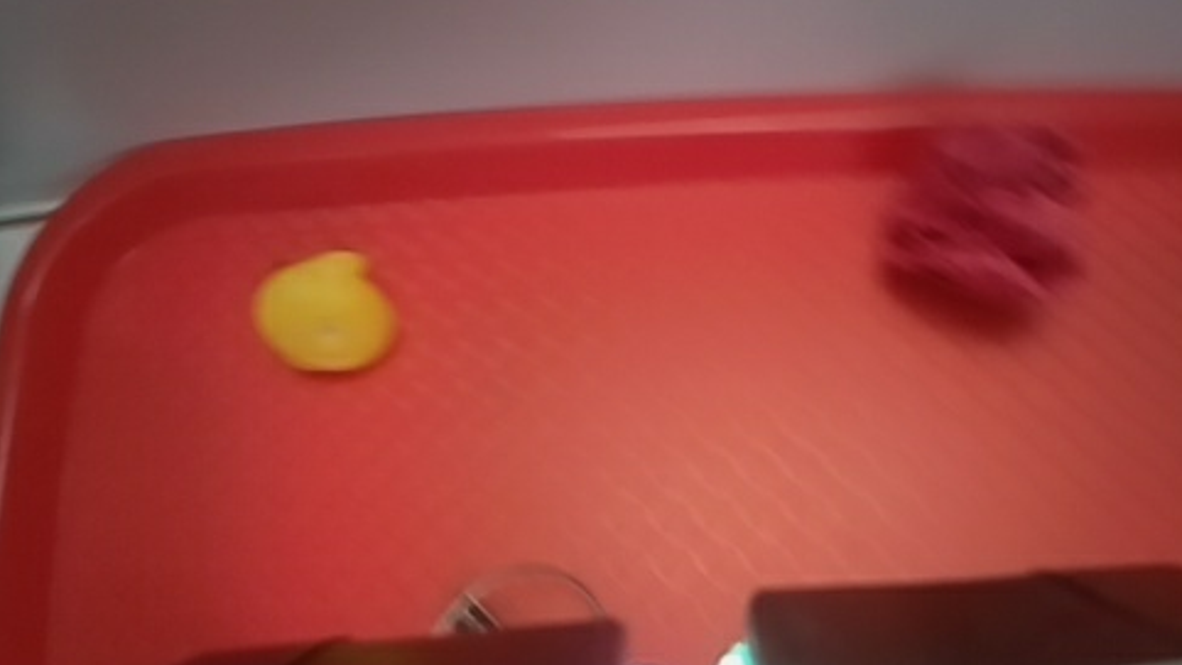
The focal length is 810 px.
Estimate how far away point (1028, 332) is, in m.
0.218
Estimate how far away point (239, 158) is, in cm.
22.1
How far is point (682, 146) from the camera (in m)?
0.224
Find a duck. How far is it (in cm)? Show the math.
Position in the image: (327, 312)
Edges: (270, 345), (380, 290)
Apparent span = √((380 - 270)² + (345 - 290)²) = 123 px
True span ≈ 3.3 cm
Distance from the camera = focal length × true span / apparent span = 810 × 3.3 / 123 = 21.7 cm
